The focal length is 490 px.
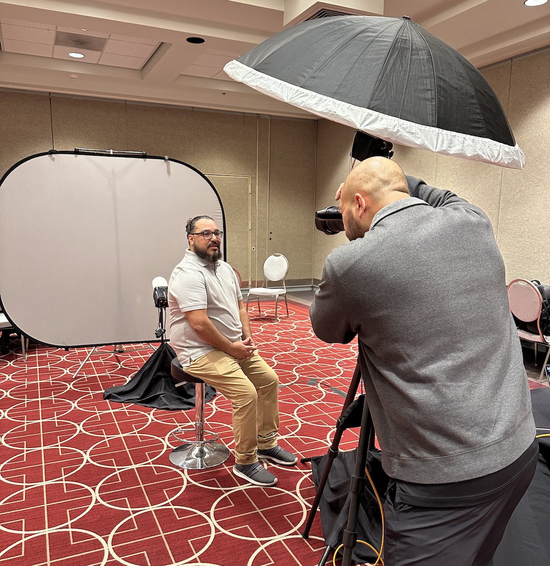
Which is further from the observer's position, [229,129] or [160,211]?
[229,129]

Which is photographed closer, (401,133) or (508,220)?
(401,133)

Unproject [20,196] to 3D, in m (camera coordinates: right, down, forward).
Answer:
(-2.03, -0.69, 3.92)

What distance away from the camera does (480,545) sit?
1.17 metres

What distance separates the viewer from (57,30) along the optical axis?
18.5ft

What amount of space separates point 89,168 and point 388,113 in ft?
11.4

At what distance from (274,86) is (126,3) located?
4.43 m

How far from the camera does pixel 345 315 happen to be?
46.5 inches

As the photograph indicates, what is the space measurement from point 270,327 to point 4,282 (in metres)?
3.39

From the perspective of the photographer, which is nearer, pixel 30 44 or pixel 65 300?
pixel 65 300

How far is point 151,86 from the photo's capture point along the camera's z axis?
772 centimetres

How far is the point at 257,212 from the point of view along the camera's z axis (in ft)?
31.2

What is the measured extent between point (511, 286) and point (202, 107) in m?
6.35

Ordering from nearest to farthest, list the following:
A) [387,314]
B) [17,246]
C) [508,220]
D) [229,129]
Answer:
[387,314] → [17,246] → [508,220] → [229,129]

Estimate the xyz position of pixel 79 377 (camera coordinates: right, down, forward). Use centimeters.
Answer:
(-175, 85, 440)

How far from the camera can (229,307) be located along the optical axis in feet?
9.53

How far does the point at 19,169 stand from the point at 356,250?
143 inches

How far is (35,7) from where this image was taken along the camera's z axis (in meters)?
4.61

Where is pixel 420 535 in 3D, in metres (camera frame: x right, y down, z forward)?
(0.34, 0.59, 1.15)

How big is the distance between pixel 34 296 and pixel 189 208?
1483mm

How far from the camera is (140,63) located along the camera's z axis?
7.01 metres

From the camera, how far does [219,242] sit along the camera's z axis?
2973mm

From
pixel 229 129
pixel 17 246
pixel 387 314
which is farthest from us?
pixel 229 129
